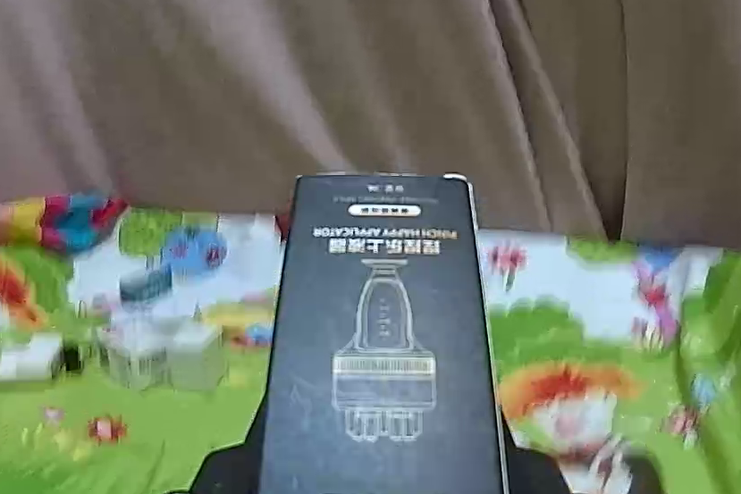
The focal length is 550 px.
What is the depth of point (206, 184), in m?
0.68
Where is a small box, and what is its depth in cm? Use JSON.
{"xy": [381, 455], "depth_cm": 8.0}
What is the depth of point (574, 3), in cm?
46.5
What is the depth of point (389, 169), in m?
0.61
